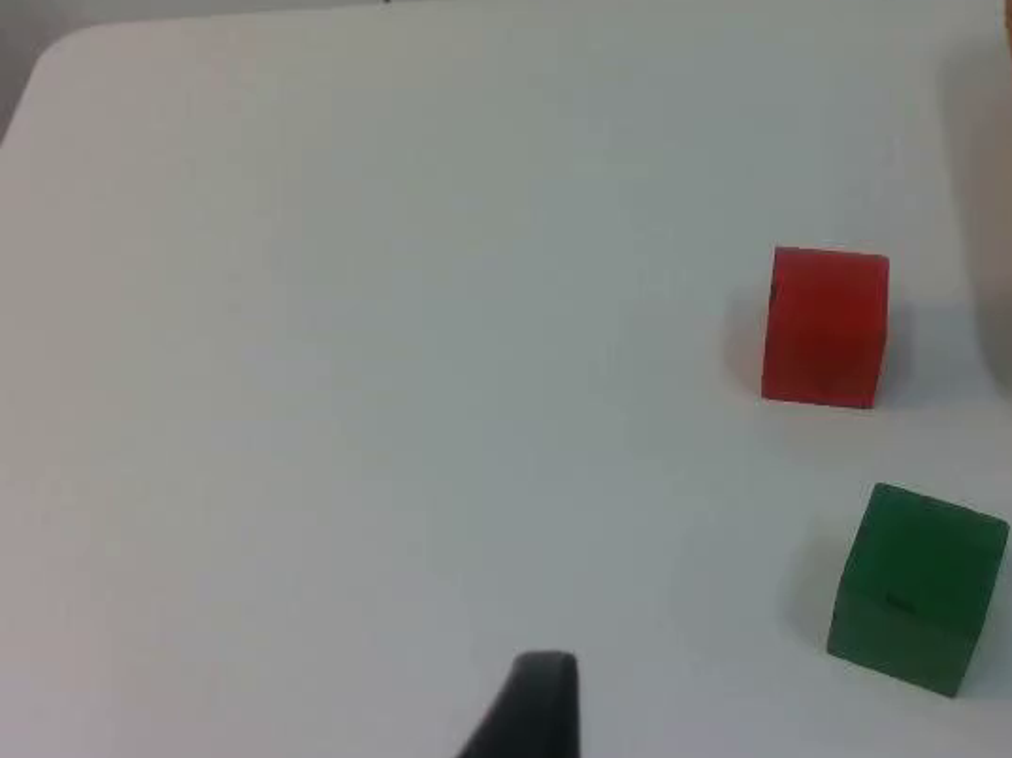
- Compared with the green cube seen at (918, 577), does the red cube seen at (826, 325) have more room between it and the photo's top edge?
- No.
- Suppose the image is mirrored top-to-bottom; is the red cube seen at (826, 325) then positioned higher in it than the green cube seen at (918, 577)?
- No.
